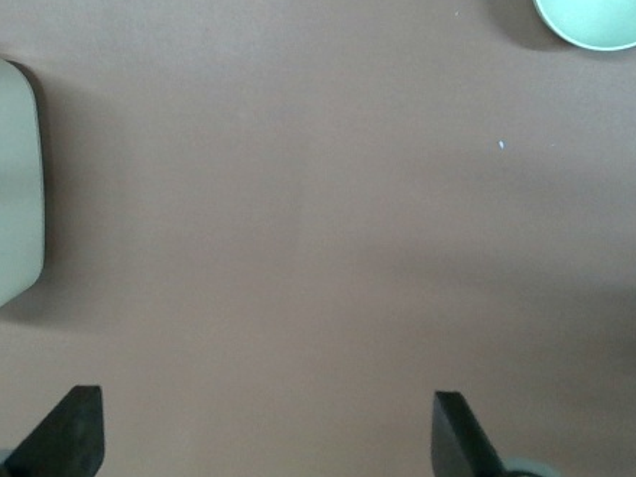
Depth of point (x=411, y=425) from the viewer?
0.64 meters
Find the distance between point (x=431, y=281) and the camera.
0.59 meters
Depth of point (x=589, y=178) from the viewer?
0.56 meters
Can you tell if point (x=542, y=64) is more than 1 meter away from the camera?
no
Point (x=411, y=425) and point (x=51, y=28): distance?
0.57 meters
